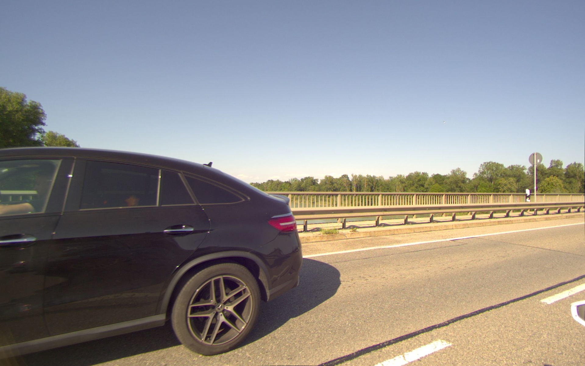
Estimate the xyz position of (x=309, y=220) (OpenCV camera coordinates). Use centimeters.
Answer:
(16, 37, 326)

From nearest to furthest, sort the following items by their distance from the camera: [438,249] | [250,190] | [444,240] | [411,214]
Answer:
[250,190] < [438,249] < [444,240] < [411,214]

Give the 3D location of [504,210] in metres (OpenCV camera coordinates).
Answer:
(9.41, 1.08, 13.46)

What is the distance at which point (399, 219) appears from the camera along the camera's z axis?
421 inches

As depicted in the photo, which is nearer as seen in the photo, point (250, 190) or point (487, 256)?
point (250, 190)

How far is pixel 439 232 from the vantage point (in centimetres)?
899

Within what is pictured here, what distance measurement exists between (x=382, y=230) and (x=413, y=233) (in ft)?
3.05

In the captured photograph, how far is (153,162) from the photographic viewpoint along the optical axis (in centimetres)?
260

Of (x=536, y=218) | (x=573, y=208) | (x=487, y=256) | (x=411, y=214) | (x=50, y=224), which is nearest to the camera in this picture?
(x=50, y=224)

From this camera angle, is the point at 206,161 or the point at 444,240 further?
the point at 444,240

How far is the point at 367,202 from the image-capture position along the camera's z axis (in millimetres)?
10769

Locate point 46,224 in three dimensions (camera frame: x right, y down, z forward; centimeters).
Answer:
(-170, 26, 206)

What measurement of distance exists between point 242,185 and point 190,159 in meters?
0.55

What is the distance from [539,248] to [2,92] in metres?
112

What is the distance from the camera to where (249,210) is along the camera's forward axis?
2820 mm

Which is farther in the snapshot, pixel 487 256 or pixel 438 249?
pixel 438 249

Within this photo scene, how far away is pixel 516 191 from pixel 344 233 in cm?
1352

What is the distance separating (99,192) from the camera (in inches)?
103

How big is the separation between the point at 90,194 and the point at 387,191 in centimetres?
1010

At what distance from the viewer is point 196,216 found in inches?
101

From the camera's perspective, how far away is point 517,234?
29.4ft

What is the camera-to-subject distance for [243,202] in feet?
9.53

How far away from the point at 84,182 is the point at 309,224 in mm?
2156
